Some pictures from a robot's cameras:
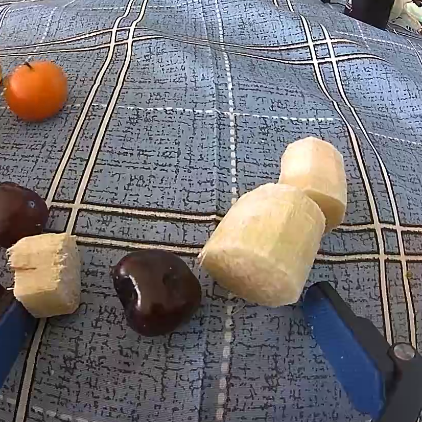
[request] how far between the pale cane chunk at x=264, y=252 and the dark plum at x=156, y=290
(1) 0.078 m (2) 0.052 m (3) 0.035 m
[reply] (3) 0.035 m
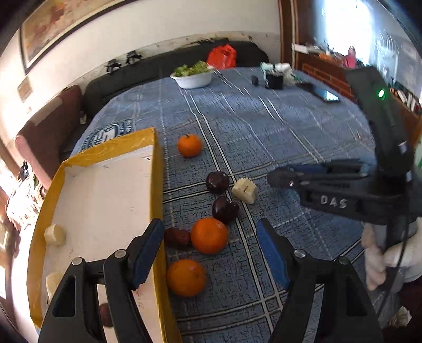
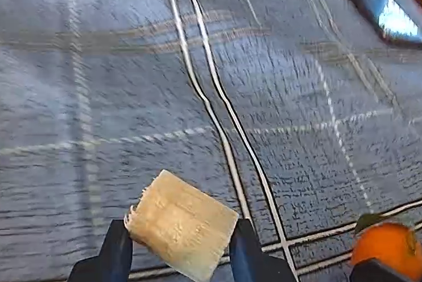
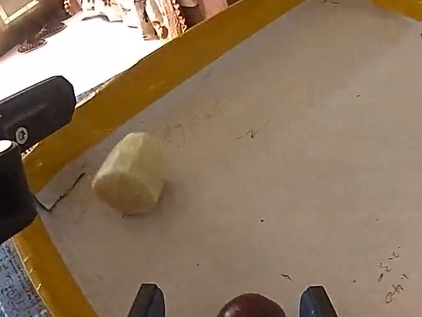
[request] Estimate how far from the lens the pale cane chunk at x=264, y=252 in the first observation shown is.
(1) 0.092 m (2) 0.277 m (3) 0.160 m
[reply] (1) 0.092 m
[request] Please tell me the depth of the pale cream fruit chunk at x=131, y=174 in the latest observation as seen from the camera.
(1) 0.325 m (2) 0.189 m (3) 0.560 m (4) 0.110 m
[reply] (2) 0.189 m
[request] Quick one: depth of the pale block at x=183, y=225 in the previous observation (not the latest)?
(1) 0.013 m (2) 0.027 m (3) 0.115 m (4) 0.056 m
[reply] (3) 0.115 m
